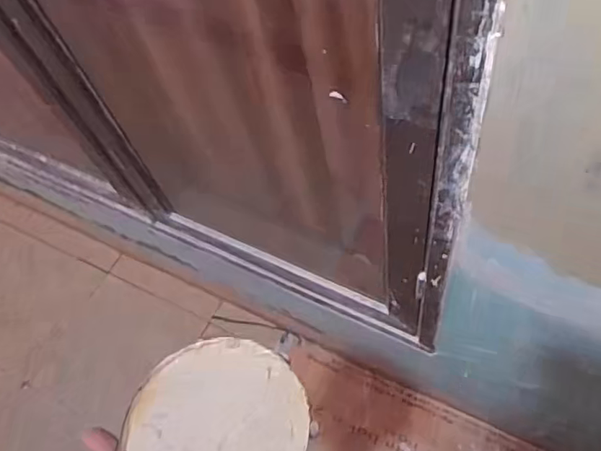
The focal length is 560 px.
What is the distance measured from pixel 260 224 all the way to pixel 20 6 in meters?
0.757

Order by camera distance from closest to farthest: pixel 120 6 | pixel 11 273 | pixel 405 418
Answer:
1. pixel 120 6
2. pixel 405 418
3. pixel 11 273

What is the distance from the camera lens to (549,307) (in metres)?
0.801

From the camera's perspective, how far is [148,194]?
1.304 m

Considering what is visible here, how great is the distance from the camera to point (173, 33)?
1135 millimetres

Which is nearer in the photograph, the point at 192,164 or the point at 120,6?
the point at 120,6

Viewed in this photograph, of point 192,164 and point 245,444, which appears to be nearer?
point 245,444

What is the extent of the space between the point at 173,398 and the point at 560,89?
0.423 metres

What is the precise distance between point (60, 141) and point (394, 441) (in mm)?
1337

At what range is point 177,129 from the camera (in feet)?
4.122

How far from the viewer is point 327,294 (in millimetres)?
1249

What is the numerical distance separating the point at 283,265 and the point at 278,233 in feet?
0.817

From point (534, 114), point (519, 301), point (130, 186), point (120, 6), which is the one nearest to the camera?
point (534, 114)

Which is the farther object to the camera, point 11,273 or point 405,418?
point 11,273

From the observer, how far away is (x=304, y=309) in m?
1.594

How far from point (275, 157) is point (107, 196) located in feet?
1.450

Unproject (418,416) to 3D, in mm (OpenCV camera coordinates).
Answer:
(310, 504, 1435)

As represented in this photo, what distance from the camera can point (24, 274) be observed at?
1779mm

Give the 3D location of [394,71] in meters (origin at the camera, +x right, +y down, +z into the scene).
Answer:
(0.096, -0.157, 0.562)

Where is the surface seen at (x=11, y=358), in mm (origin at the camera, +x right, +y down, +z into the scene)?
(-823, 385, 1671)

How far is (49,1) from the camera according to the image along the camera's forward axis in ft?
3.087

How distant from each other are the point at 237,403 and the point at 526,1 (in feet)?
1.295

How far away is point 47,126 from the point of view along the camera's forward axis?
1.768 m
